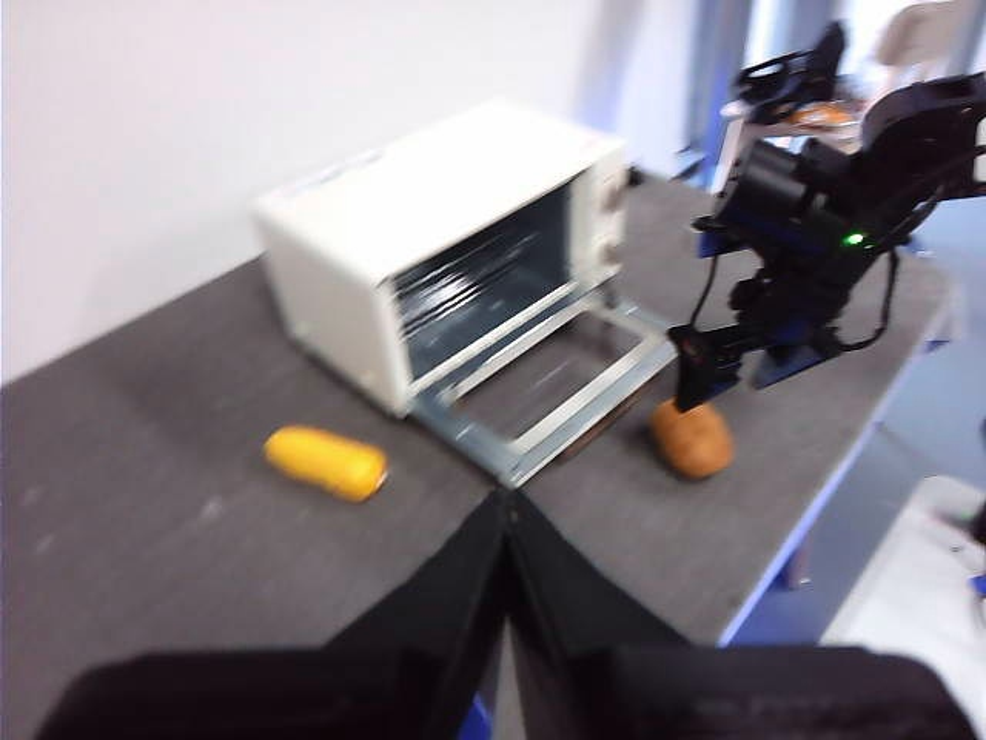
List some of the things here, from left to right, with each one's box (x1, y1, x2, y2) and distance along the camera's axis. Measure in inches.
white toaster oven: [257, 102, 673, 487], 25.8 in
yellow corn: [263, 426, 387, 503], 25.4 in

